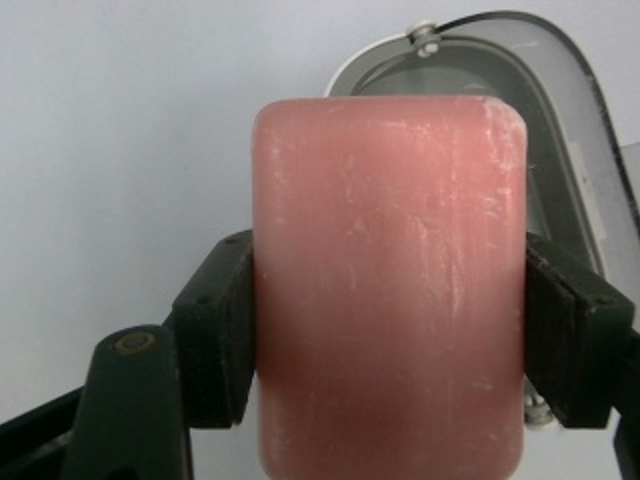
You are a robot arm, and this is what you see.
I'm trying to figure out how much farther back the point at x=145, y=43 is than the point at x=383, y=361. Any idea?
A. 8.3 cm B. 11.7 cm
B.
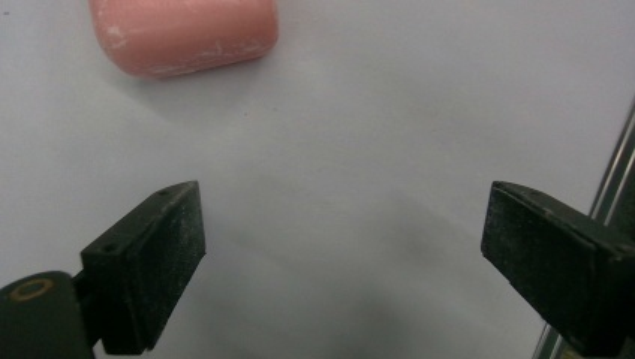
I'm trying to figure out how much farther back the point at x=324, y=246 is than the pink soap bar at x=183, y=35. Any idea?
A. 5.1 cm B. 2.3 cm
B.
